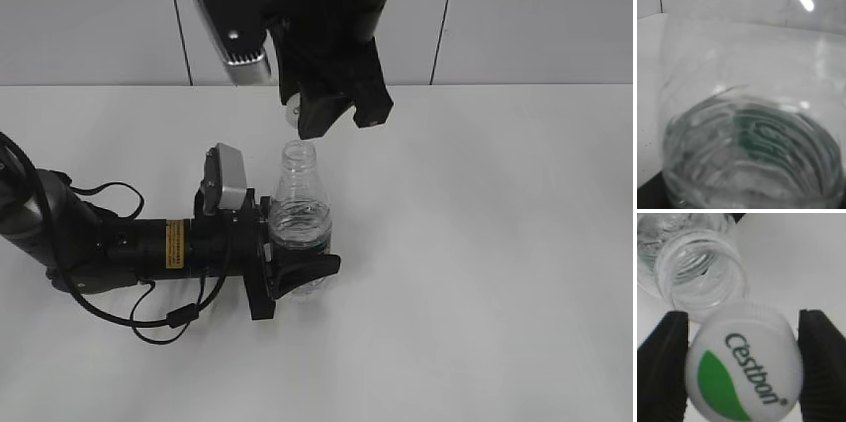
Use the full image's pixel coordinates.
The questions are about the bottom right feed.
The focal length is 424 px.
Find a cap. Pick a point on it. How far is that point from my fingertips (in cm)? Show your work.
Where the fingertips would meet: pixel (745, 344), depth ≈ 12.1 cm
Cap: pixel (745, 366), depth ≈ 10.3 cm
Forward = object depth − fingertip depth = 10.3 − 12.1 = -1.8 cm
Right of the fingertips ≈ 0.0 cm
Down from the fingertips ≈ 0.2 cm
Straight-line distance = √(forward² + right² + down²) = √((-1.8)² + 0.0² + 0.2²) = 1.8 cm
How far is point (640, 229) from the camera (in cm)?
19.2
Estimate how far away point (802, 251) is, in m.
0.348
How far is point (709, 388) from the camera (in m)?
0.105
